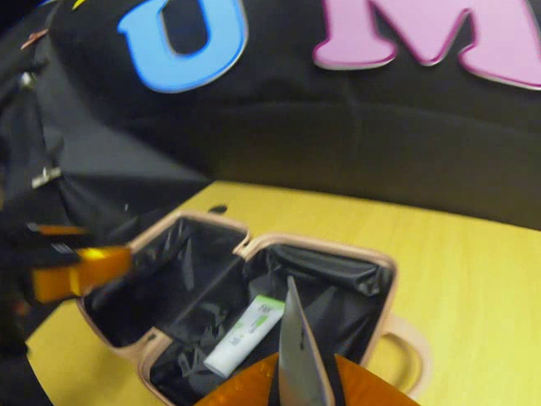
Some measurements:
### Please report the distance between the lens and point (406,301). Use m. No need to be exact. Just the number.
0.32

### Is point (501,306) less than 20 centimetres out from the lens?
no

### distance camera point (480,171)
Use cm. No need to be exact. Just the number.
35

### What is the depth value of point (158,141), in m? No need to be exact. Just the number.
0.61

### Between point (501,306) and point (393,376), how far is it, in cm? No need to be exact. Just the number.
21

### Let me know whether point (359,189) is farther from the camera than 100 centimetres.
no

